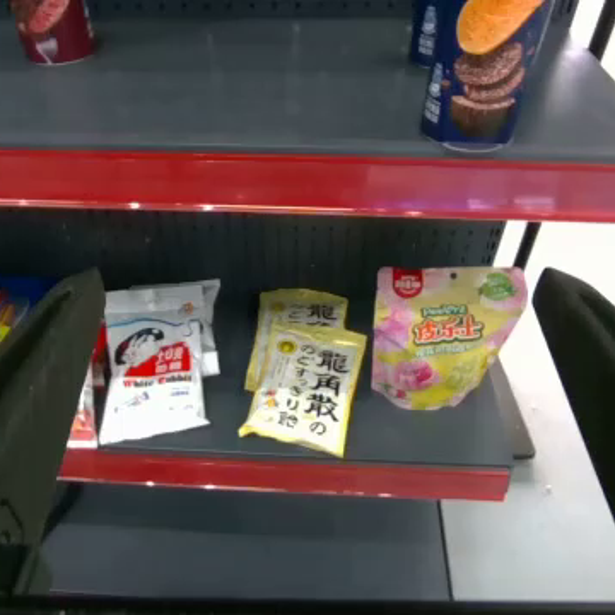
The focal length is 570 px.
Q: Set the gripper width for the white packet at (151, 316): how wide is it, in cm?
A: 11.5cm
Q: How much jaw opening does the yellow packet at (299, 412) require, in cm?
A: 11.9cm
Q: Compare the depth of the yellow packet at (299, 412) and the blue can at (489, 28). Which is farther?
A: the yellow packet
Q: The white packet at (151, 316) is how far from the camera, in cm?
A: 77.7cm
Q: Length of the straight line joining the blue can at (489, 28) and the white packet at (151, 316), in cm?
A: 56.7cm
